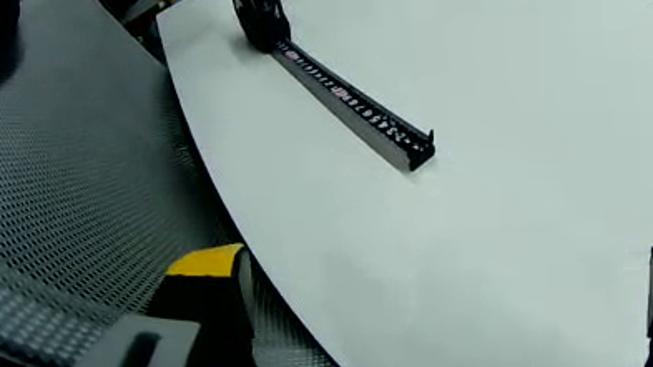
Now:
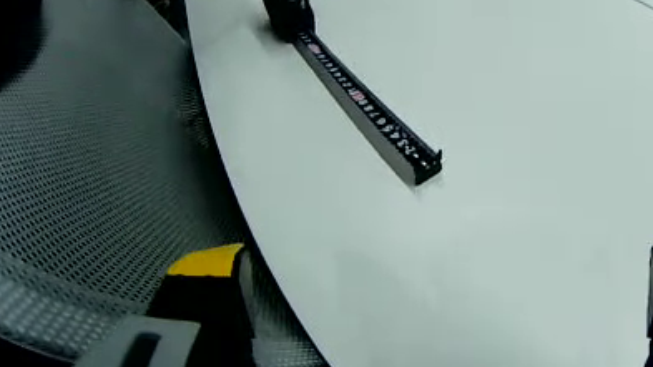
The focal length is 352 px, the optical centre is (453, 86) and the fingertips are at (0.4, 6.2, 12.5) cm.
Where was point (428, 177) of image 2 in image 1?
[423, 160]
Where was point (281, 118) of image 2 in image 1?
[264, 123]
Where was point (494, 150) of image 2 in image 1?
[485, 130]
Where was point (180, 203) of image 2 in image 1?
[168, 217]
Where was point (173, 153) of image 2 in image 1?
[158, 169]
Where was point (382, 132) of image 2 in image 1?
[370, 122]
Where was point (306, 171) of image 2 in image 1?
[295, 171]
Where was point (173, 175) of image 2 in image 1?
[159, 190]
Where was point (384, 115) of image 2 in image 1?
[370, 107]
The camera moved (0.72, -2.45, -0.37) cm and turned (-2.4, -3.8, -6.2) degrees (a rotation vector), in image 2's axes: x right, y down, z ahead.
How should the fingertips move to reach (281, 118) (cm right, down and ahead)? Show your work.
Same point in image 1: (264, 123)
Lens distortion: large, but it mostly cancels out here
With the camera's turn undone = (264, 123) rotated by (2.4, 3.8, 6.2) degrees = (291, 89)
Parallax in y = 89 - 118 = -29 px
Pixels from centre = 89 - 86 = 3 px
Depth = (focal length · move down - pixels from centre · move ahead) / parallax = (352 · (-2.45) - 3 · (-0.37)) / (-29) = (-862.4 - (-1.11)) / (-29) = -861.29 / (-29) = 29.7 cm
Right of the camera ≈ -15.9 cm
Down from the camera ≈ 3.0 cm
From the fingertips = (right, down, depth) - fingertips = (-15.9, 3.0, 29.7) - (0.4, 6.2, 12.5) = (-16.3, -3.2, 17.2) cm
Is that point where the fingertips would close? no
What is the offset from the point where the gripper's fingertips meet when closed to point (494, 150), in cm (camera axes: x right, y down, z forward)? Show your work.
Same point in image 1: (485, 130)
Lens distortion: small
With the camera's turn undone = (485, 130) rotated by (2.4, 3.8, 6.2) degrees = (504, 120)
Parallax in y = 120 - 150 = -30 px
Pixels from centre = 120 - 86 = 34 px
Depth = (focal length · move down - pixels from centre · move ahead) / parallax = (352 · (-2.45) - 34 · (-0.37)) / (-30) = (-862.4 - (-12.58)) / (-30) = -849.82 / (-30) = 28.3 cm
Right of the camera = (x - centre x) · depth / focal length = (494 - 453) · 28.3 / 352 = 3.3 cm
Down from the camera = (y - centre y) · depth / focal length = (150 - 86) · 28.3 / 352 = 5.1 cm
From the fingertips = (right, down, depth) - fingertips = (3.3, 5.1, 28.3) - (0.4, 6.2, 12.5) = (2.9, -1.1, 15.8) cm
Is that point where the fingertips would close? no
